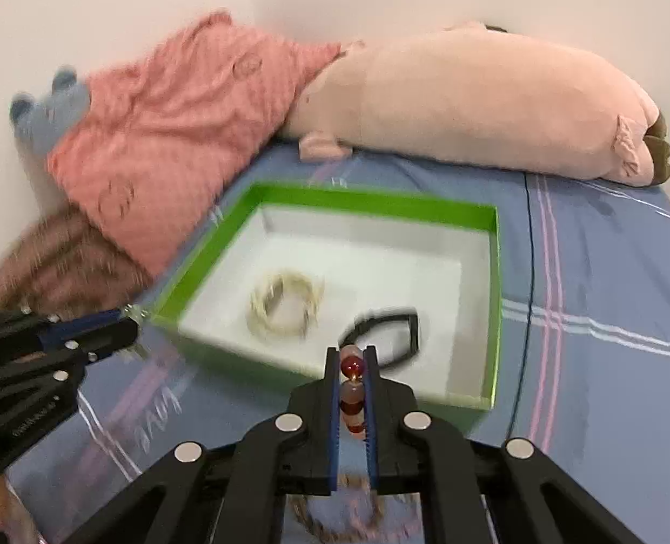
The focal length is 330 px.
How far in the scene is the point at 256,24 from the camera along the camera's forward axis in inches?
25.50

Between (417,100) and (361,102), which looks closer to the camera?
(417,100)

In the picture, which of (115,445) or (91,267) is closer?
(115,445)

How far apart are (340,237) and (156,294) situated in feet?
0.79

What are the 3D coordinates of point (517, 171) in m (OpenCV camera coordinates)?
(0.295, -0.165, 0.465)

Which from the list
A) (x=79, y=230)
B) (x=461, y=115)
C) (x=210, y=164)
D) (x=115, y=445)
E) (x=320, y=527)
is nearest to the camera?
(x=320, y=527)

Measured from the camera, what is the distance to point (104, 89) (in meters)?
0.36

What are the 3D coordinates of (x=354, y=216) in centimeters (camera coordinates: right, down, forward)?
(2.1, -6.2, 36.3)

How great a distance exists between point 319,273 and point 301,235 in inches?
2.72

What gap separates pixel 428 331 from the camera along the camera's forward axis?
0.975 feet

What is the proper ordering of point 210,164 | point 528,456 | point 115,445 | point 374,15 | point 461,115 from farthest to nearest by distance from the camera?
point 374,15 → point 210,164 → point 461,115 → point 115,445 → point 528,456

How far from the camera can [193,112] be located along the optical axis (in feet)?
1.49

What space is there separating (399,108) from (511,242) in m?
0.26

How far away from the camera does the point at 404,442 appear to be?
2.92 inches

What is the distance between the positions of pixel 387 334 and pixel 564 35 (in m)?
0.66

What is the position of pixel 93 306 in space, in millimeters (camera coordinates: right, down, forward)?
(-308, 43, 340)

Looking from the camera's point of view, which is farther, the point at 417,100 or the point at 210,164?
the point at 210,164

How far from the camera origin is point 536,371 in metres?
0.25

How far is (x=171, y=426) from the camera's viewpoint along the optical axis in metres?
0.26

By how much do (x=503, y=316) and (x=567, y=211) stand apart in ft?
0.76

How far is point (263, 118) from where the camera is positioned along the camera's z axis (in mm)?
512

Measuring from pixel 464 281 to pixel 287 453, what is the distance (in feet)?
0.98

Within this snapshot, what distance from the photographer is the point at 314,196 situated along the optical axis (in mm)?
364
